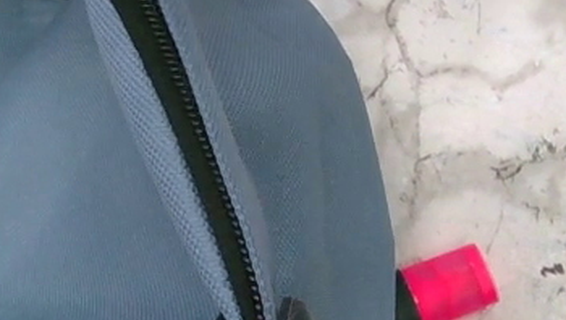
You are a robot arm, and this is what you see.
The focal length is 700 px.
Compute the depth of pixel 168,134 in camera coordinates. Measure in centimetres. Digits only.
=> 13.7
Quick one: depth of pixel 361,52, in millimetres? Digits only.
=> 330
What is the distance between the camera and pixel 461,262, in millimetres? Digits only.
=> 272
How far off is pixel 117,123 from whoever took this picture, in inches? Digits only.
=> 8.7
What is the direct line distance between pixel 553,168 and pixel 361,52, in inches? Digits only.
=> 4.0
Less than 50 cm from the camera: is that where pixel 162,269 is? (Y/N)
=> Y
